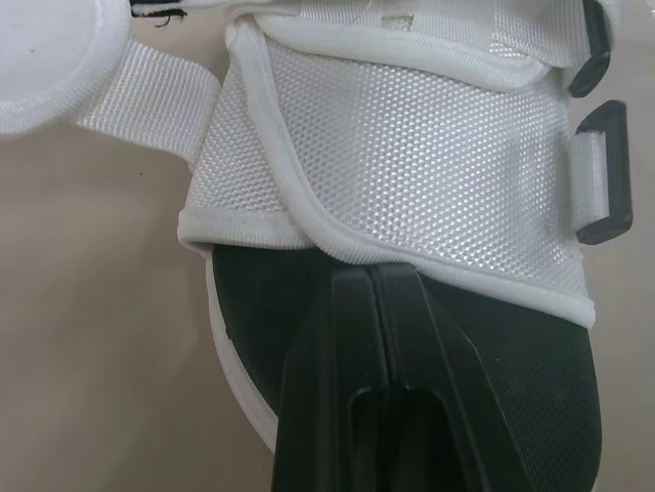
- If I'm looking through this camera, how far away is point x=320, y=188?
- about 93 millimeters
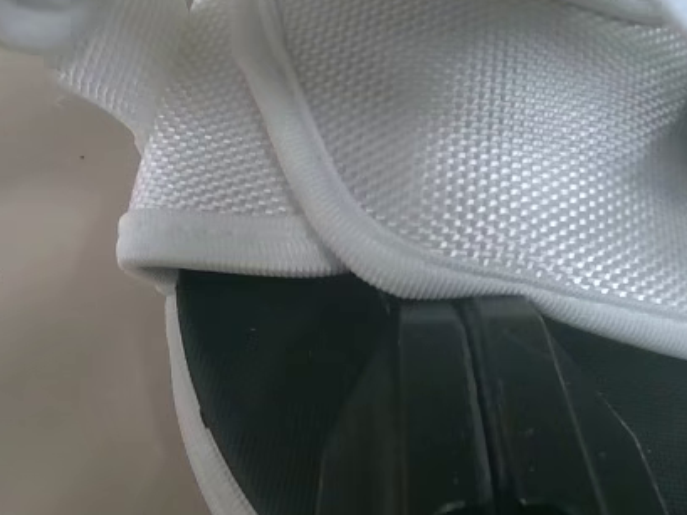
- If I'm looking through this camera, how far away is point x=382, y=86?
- about 96 millimeters
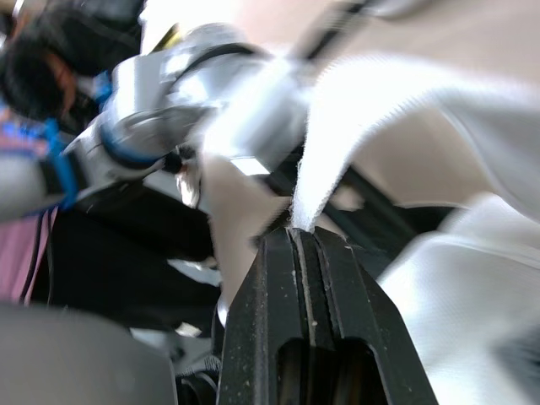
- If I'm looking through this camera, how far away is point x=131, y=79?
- about 217 millimeters
